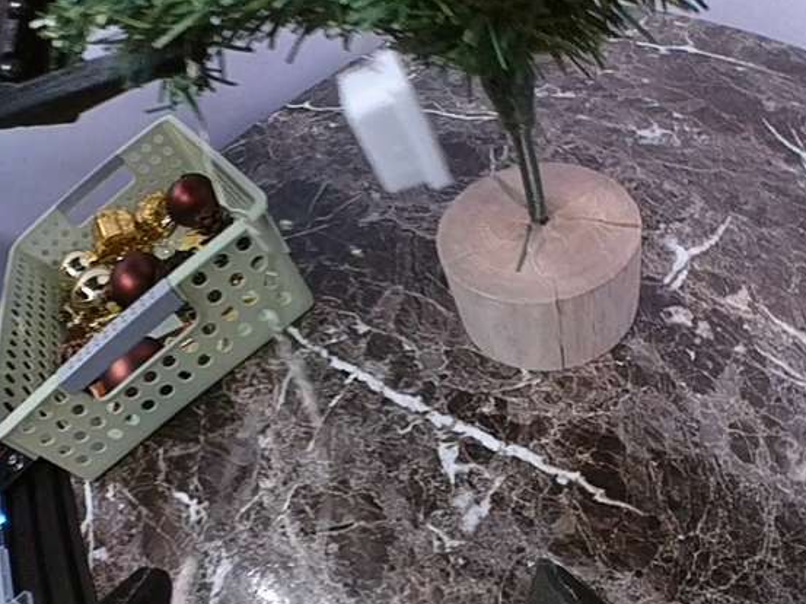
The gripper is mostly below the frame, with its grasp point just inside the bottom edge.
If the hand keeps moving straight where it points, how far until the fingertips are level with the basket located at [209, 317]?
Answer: 18.3 cm
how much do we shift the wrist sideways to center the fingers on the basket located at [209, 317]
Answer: Left: 7.7 cm
